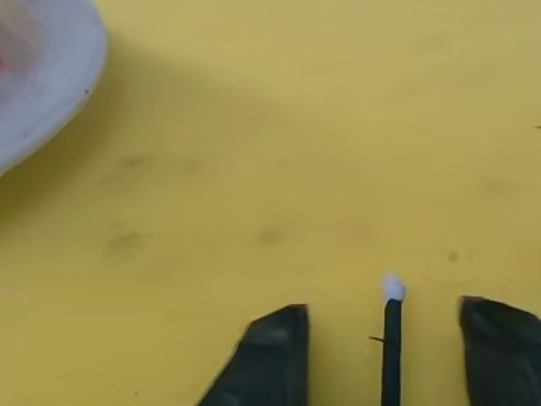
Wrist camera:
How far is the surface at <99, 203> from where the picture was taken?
about 0.134 metres
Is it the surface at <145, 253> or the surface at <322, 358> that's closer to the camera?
the surface at <322, 358>
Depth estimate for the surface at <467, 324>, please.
about 0.096 metres
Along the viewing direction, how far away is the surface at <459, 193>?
about 0.131 metres
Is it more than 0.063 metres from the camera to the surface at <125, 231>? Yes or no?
yes
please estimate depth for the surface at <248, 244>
about 0.123 metres
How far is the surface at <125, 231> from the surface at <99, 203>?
about 0.011 metres
